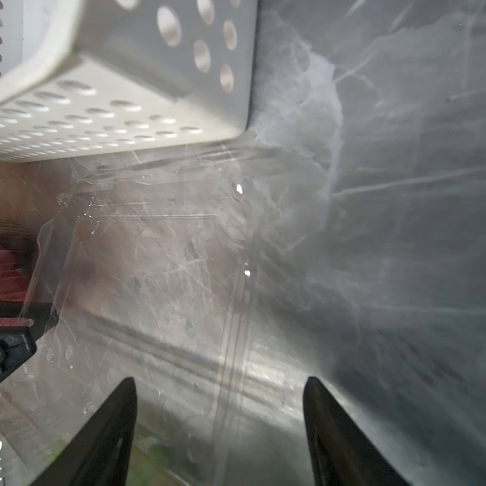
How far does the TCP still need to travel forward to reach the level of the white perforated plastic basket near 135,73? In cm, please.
1.7 centimeters.
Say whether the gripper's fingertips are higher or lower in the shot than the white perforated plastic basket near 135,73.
Lower.
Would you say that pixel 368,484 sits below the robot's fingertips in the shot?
Yes.
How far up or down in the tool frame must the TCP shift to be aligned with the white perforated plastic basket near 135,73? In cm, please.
Up: 9.2 centimeters.
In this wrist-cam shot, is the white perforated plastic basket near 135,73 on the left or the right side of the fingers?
Left.
